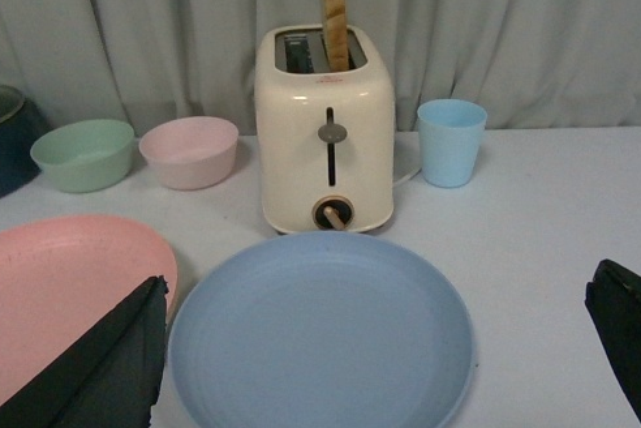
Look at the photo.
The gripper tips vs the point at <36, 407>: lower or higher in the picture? higher
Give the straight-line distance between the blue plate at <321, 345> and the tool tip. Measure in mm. 324mm
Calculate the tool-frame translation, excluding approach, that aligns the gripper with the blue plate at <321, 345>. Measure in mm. left 4mm, down 254mm
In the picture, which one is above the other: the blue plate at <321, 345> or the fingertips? the fingertips
